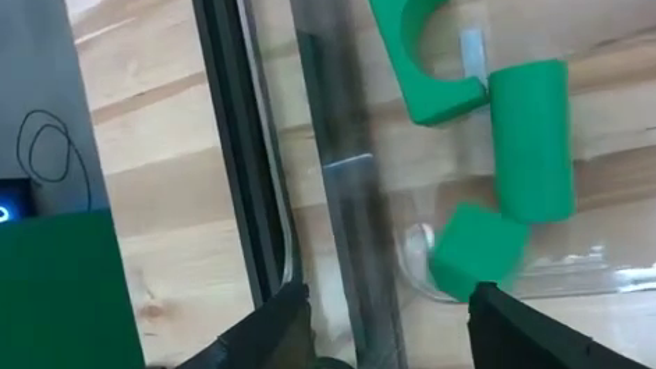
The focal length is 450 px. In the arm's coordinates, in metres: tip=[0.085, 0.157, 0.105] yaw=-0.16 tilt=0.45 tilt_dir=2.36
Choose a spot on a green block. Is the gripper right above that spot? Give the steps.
Green block: pixel (479, 244)
Going straight down, the gripper lands at: (454, 247)
Gap right in the picture ≈ 0.011 m
Gap up in the picture ≈ 0.002 m
Picture right, in the arm's axes = (cos(yaw), sin(yaw)) = (cos(-0.16), sin(-0.16)) = (0.987, -0.159)
Picture up, in the arm's axes = (-sin(yaw), cos(yaw)) = (0.159, 0.987)
Move = gap right · picture right + gap up · picture up = 0.011 · (0.987, -0.159) + 0.002 · (0.159, 0.987) = (0.011, 0.000) m
Goal = tip + move = (0.085, 0.157) + (0.011, 0.000) = (0.096, 0.157) m
Distance to move = √(0.011² + 0.000²) = 0.011 m
Lined up (within 0.02 m)? 0.011 < 0.02, so yes
